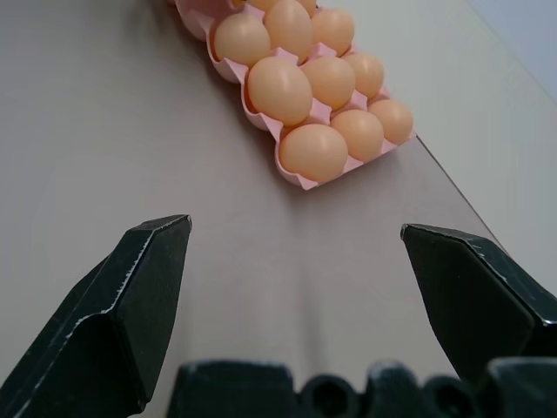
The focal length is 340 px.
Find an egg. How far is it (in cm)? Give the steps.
Location: (314, 150)
Edges: (280, 141), (345, 160)
Apparent size = √((345 - 280)² + (160 - 141)²) = 68 px
Real size ≈ 4.3 cm
Depth = focal length × real size / apparent size = 340 × 4.3 / 68 = 21.5 cm
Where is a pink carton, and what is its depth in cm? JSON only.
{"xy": [200, 15], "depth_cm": 23.3}
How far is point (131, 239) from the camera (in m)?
0.070
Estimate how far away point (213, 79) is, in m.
0.260
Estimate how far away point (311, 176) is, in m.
0.216
